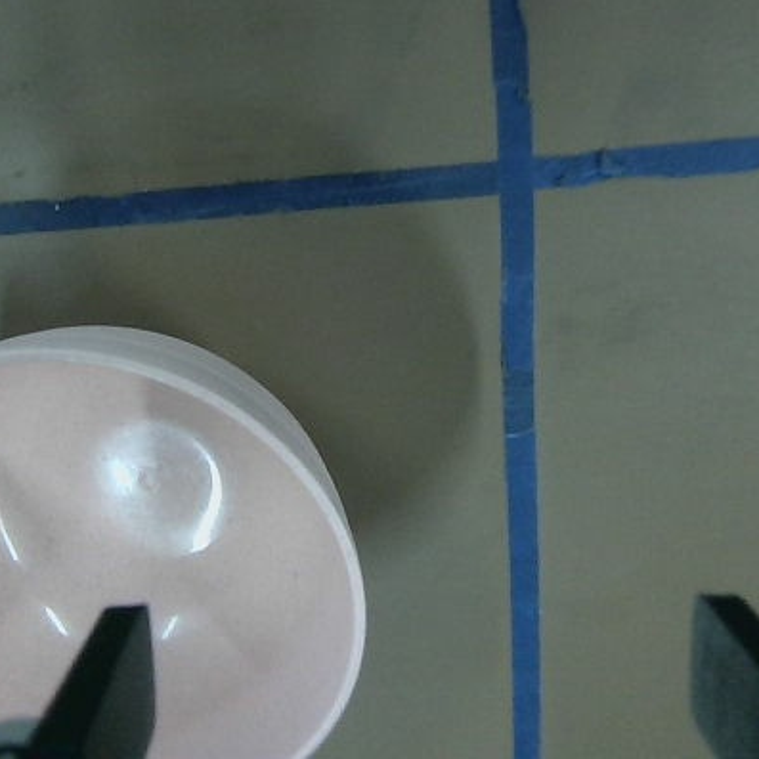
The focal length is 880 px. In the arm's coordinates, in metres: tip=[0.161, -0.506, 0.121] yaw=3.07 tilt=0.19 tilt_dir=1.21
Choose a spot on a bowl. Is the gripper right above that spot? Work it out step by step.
Bowl: pixel (54, 477)
Where the gripper would land: (410, 381)
Error right in the image ≈ -0.114 m
Error up in the image ≈ -0.029 m
Image right, in the arm's axes = (cos(yaw), sin(yaw)) = (cos(3.07), sin(3.07)) = (-0.997, 0.072)
Image up, in the arm's axes = (-sin(yaw), cos(yaw)) = (-0.072, -0.997)
Move = error right × image right + error up × image up = -0.114 × (-0.997, 0.072) + (-0.029) × (-0.072, -0.997) = (0.116, 0.021) m
Target = tip + move = (0.161, -0.506) + (0.116, 0.021) = (0.277, -0.485) m
Distance to move = √(0.116² + 0.021²) = 0.118 m
Lined up (within 0.02 m)? 0.118 ≥ 0.02, so no
